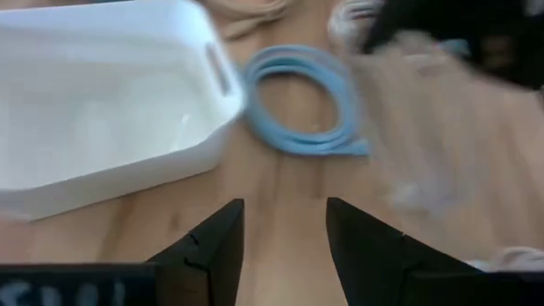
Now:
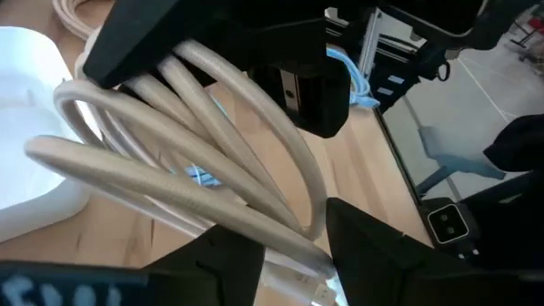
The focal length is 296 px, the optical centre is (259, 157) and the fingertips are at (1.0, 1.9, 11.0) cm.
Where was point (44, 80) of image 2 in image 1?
[194, 47]
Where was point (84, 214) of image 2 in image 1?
[219, 169]
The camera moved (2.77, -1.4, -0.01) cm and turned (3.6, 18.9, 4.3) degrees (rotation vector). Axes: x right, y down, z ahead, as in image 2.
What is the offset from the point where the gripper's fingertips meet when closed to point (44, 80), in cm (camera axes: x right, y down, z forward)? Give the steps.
Same point in image 1: (194, 47)
Lens distortion: small, but the shift is too small to rely on once the turn is undone
Estimated depth ≈ 25.5 cm
Right of the camera ≈ -18.8 cm
Down from the camera ≈ -6.8 cm
Offset = (right, down, depth) - fingertips = (-18.8, -6.8, 25.5) - (1.0, 1.9, 11.0) = (-19.8, -8.7, 14.5) cm
Between the fingers? no
